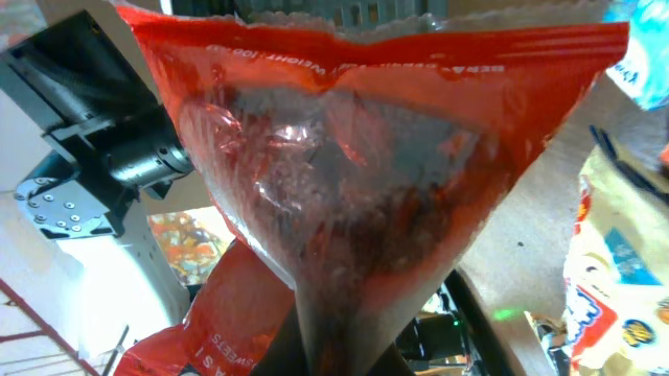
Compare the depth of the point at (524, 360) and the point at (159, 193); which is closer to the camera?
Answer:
The point at (159, 193)
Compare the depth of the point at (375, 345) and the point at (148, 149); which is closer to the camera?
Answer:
The point at (375, 345)
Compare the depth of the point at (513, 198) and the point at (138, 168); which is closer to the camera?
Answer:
The point at (138, 168)
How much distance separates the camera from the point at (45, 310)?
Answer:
241.2 centimetres
